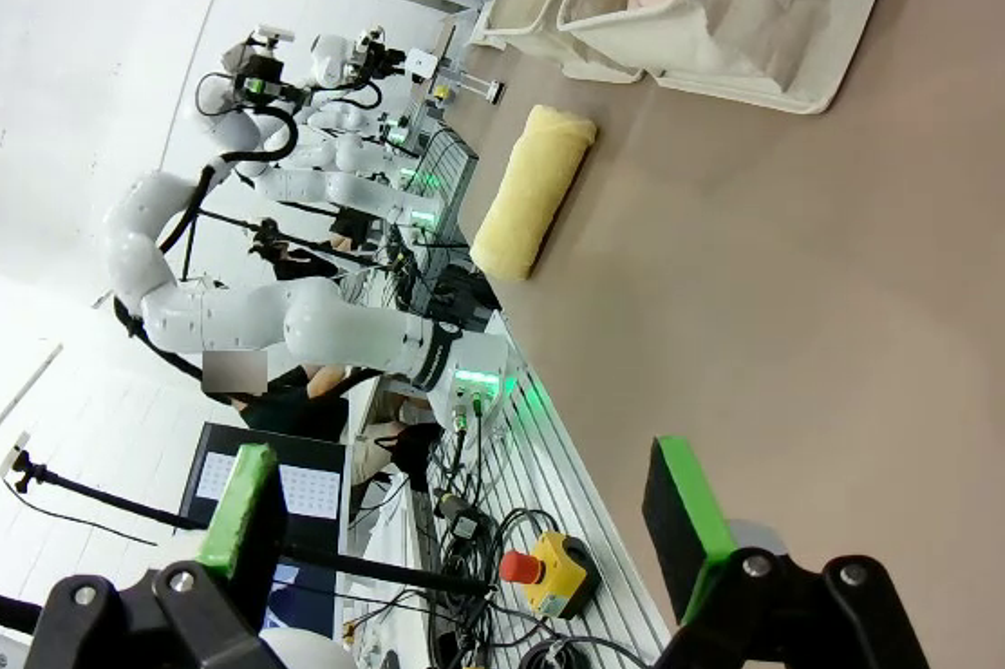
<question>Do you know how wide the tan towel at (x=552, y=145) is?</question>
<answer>Around 2.7 inches, I'd say.</answer>
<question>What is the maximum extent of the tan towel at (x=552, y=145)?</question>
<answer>Best guess, 8.3 inches.</answer>
